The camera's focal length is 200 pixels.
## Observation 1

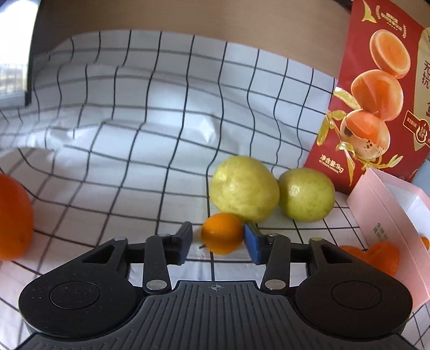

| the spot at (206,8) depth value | 8.1 inches |
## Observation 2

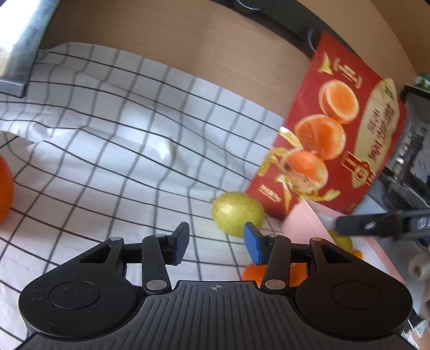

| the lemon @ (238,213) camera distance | 9.1 inches |
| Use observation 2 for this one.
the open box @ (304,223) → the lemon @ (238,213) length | 4.8 inches |
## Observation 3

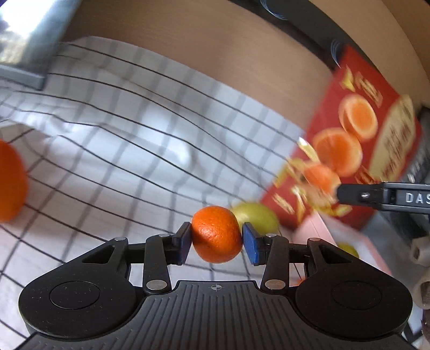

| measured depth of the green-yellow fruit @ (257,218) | 9.1 inches |
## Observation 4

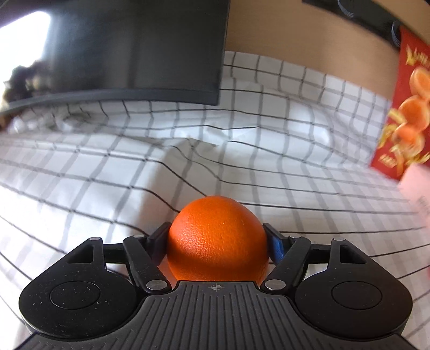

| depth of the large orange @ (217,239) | 4.1 inches |
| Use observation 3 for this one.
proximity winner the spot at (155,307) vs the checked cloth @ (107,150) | the spot at (155,307) |
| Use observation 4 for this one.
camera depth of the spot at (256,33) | 11.6 inches |
